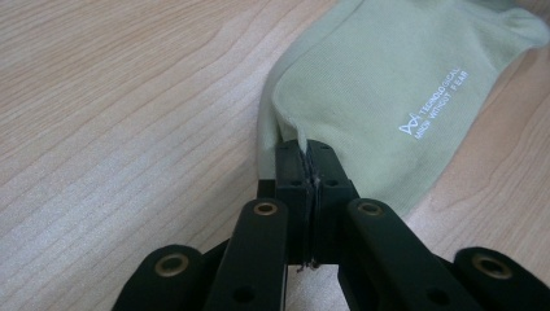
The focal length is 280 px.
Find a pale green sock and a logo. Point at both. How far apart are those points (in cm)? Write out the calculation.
Pale green sock: at (380, 80), depth ≈ 12.4 cm
Logo: at (405, 128), depth ≈ 11.7 cm
Gap in the image plane ≈ 2.3 cm
Depth gap = 12.4 - 11.7 = 0.7 cm
Total distance = √(gap in the image plane² + depth gap²) = √(2.3² + 0.7²) = 2.4 cm
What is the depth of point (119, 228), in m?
0.104
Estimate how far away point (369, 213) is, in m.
0.072
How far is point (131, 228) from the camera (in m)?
0.105
